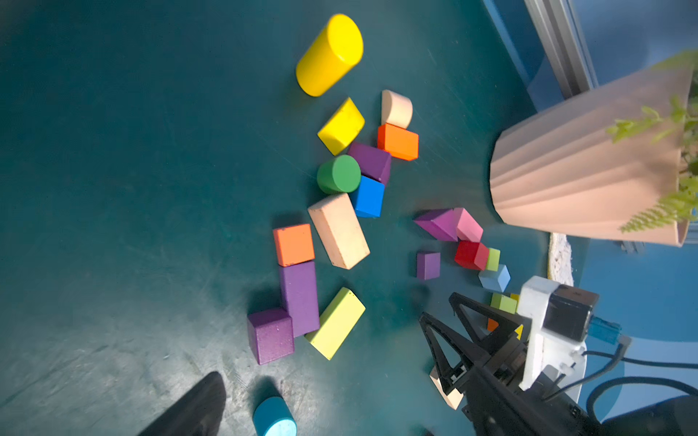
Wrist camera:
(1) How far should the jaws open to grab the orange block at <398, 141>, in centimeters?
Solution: About 3.0 cm across.
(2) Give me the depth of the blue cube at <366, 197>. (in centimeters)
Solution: About 22.7 cm from the camera.
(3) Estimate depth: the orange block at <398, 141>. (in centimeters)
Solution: I'd estimate 26.3 cm.
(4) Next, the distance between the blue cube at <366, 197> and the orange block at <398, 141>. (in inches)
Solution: Around 3.2 in, point to point.
